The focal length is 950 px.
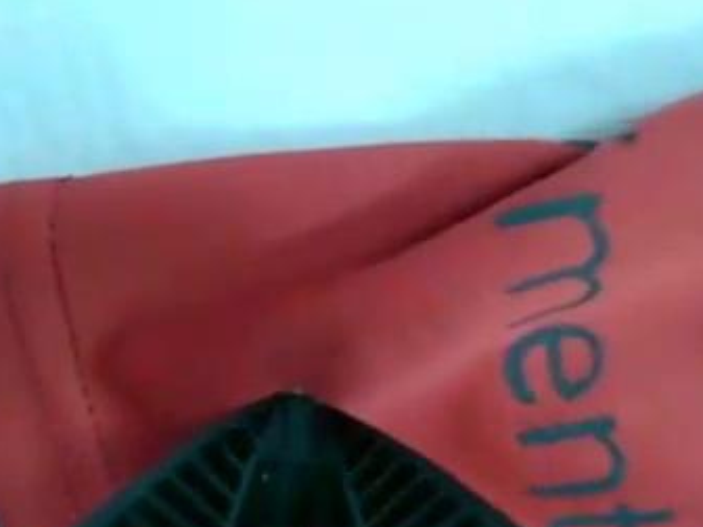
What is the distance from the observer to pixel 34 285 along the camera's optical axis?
124 millimetres

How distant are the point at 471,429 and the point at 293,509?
2.8cm

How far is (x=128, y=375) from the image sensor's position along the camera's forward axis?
12.9 cm

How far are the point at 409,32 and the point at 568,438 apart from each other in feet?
0.191

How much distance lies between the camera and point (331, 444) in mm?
119

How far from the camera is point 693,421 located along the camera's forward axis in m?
0.131

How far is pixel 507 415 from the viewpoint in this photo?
129 millimetres

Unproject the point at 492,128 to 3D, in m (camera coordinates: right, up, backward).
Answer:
(0.018, 0.018, -0.124)

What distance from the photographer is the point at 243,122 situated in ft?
0.400

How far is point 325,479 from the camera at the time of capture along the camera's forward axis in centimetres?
11.6

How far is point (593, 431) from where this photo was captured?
0.427 feet

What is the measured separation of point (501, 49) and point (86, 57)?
5.2 cm

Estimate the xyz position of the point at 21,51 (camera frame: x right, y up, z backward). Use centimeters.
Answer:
(-4.0, 2.6, -11.7)

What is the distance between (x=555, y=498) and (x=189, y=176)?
6.8cm

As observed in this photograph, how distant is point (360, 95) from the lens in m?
0.122

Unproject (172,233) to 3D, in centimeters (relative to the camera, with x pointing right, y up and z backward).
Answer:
(-2.3, 0.4, -12.2)

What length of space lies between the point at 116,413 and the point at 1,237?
28 millimetres

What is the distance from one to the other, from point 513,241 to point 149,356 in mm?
51
